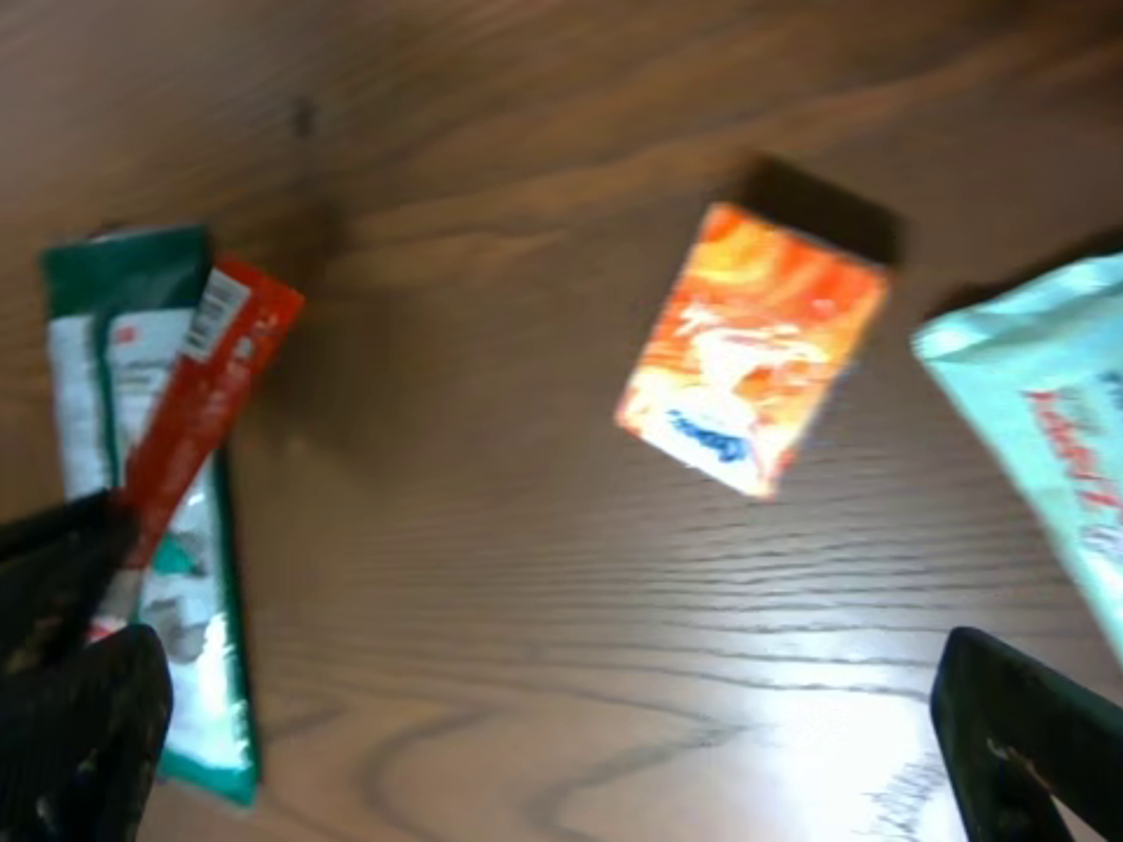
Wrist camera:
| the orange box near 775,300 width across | 5 cm |
